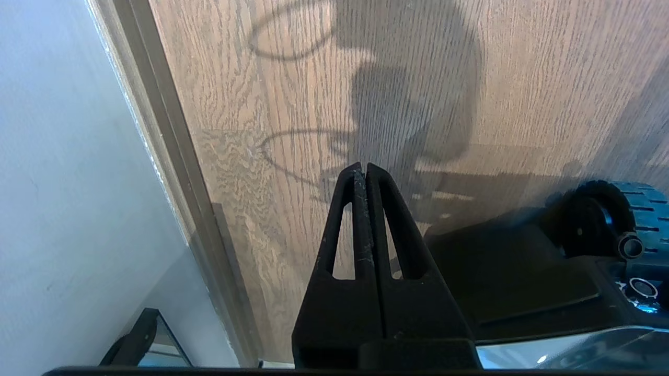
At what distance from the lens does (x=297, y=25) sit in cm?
38.9

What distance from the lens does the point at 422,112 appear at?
446mm

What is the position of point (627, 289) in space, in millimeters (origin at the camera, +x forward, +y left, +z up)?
(330, -283, -92)

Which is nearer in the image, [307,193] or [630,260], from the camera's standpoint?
[630,260]

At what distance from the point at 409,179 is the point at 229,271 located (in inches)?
16.42

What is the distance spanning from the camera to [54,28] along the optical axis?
0.289 metres

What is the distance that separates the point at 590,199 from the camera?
1.474 ft

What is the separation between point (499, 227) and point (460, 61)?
0.294 m

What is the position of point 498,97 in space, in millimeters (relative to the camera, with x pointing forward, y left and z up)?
(423, -203, 121)

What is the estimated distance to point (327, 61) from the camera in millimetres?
413

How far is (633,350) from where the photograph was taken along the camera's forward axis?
1.039ft

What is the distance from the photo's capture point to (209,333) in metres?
0.678

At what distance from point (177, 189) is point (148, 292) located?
146mm

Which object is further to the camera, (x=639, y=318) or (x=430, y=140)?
(x=430, y=140)

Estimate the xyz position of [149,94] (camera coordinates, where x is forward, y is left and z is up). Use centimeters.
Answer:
(39.9, 22.1, 11.8)

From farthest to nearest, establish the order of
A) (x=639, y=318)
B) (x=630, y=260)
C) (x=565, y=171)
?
(x=565, y=171)
(x=630, y=260)
(x=639, y=318)

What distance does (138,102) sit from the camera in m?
0.392

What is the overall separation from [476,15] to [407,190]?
0.253m

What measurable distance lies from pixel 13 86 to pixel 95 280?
205 mm

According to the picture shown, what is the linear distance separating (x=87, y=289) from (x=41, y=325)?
5.4 cm

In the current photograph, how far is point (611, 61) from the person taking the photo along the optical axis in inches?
15.16

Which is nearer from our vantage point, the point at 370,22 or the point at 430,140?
the point at 370,22

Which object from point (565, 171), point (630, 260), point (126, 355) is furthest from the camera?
point (565, 171)
